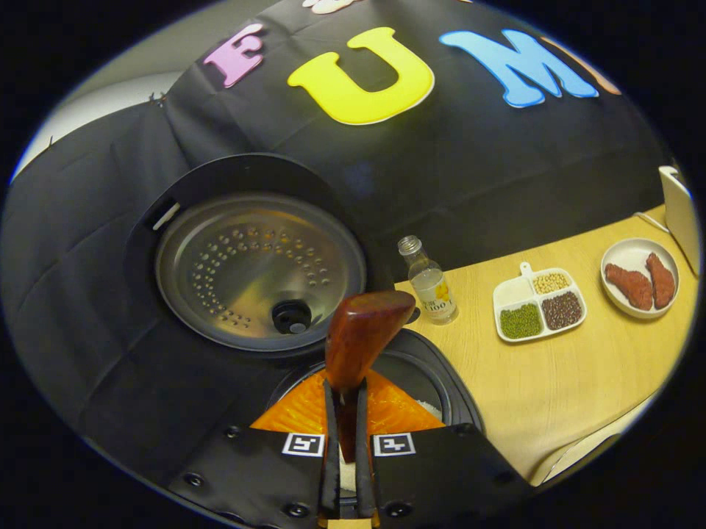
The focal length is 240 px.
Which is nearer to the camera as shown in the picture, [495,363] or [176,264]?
[176,264]

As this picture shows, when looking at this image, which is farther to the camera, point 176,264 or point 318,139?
point 318,139

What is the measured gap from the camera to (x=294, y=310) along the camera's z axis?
0.696ft

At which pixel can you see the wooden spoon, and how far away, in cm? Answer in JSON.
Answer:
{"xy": [359, 344], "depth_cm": 8.7}

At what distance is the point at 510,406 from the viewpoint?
0.662 ft

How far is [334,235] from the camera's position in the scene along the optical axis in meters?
0.171

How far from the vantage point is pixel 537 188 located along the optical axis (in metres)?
0.396

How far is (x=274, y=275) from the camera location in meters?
0.195

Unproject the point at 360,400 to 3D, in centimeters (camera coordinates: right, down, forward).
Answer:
(0.4, 7.2, 9.4)

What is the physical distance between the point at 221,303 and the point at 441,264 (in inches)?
21.71

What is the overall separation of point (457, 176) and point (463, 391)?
0.492 m

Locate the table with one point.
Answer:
[580,374]

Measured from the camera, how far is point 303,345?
236 millimetres

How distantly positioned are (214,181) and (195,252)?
7.3 centimetres

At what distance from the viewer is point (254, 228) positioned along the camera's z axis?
161 millimetres

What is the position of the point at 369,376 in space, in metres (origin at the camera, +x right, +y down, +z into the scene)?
(0.010, 0.072, 0.120)

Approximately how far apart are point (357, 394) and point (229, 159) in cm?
16.7

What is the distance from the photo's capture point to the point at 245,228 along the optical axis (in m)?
0.160

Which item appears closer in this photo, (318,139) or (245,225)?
(245,225)
